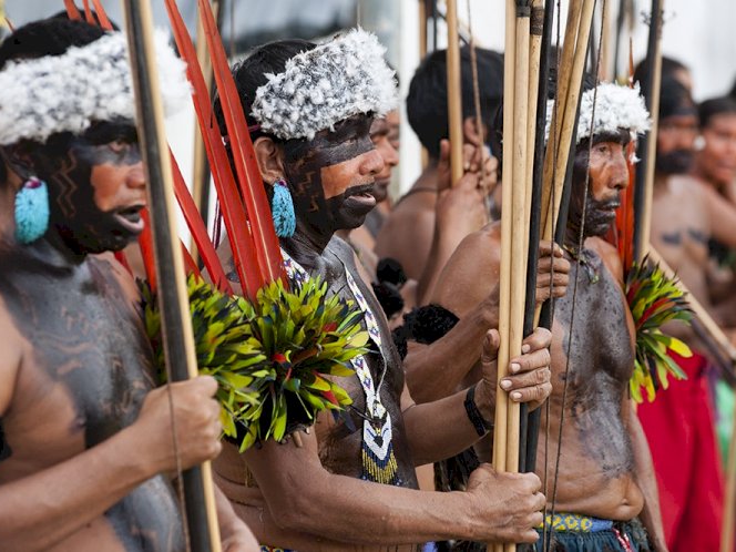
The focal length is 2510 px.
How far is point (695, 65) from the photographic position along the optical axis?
58.9ft

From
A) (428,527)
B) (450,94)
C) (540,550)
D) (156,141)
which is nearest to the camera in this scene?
(156,141)

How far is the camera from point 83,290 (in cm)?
388

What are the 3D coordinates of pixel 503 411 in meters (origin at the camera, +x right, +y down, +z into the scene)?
(0.27, 0.27, 5.02)

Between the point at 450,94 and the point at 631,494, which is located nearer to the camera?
the point at 631,494

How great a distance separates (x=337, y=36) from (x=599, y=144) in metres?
1.25

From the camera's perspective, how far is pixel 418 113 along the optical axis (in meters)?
9.11

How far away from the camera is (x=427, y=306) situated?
6.50 meters

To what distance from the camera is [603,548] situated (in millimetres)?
6282

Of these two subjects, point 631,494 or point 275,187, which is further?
point 631,494

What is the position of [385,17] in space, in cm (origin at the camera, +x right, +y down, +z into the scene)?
(10, -146, 1416)

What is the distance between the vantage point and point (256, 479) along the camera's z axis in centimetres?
497

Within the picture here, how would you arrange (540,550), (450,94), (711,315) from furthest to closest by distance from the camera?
(711,315)
(450,94)
(540,550)

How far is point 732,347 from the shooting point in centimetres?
1030

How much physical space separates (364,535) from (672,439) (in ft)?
16.7

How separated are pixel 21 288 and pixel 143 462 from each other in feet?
1.11

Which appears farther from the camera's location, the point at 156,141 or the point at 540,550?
the point at 540,550

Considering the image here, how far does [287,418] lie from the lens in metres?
4.66

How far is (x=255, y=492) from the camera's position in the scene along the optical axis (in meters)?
5.20

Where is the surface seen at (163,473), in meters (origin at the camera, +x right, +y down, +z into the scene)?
(-0.33, 0.32, 4.07)

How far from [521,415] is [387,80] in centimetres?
75

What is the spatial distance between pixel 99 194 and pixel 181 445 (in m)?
0.44

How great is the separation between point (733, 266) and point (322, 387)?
8.28m
